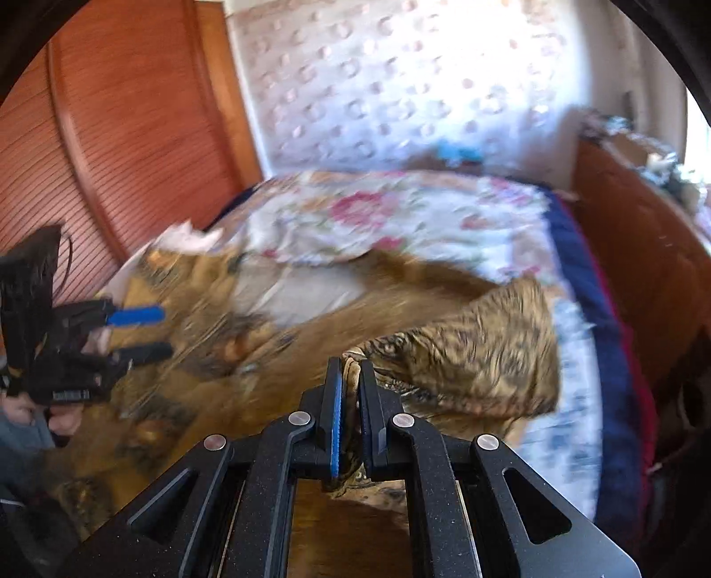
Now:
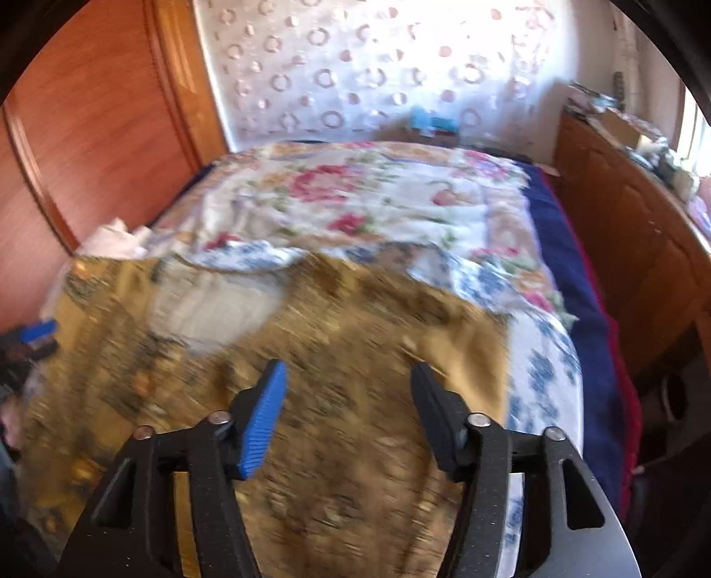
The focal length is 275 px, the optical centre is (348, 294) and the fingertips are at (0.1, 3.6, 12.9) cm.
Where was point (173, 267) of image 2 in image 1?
[248, 262]
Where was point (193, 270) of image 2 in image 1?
[268, 264]
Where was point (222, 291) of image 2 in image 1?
[302, 278]
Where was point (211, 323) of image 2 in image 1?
[295, 302]
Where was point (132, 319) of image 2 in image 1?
[210, 301]
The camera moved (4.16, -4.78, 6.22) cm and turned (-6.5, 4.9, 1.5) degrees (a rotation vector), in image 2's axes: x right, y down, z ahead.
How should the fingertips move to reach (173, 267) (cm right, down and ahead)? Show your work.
Same point in image 1: (248, 262)
Lens distortion: too large to triangulate
Estimated depth ~ 26.8 cm
Right of the camera ~ -20.1 cm
Down from the camera ~ -3.1 cm
Offset = (right, down, depth) - fingertips = (-20.1, -3.1, 26.8) - (0.1, 3.6, 12.9) = (-20.2, -6.7, 13.9) cm
Between the fingers? no
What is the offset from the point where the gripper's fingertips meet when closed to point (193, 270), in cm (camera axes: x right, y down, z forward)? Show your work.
Same point in image 1: (268, 264)
Lens distortion: too large to triangulate
Estimated depth ~ 26.3 cm
Right of the camera ~ -16.8 cm
Down from the camera ~ -2.6 cm
Offset = (right, down, depth) - fingertips = (-16.8, -2.6, 26.3) - (0.1, 3.6, 12.9) = (-16.9, -6.2, 13.4) cm
Between the fingers? no
